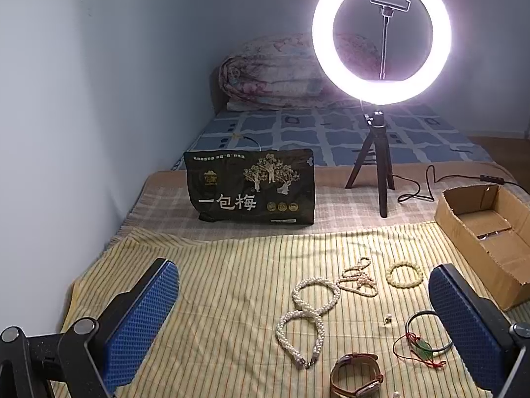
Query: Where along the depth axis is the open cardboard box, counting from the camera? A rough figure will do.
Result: 464mm
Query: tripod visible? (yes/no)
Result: yes
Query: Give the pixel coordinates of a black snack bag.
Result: (251, 187)
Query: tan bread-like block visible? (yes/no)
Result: no
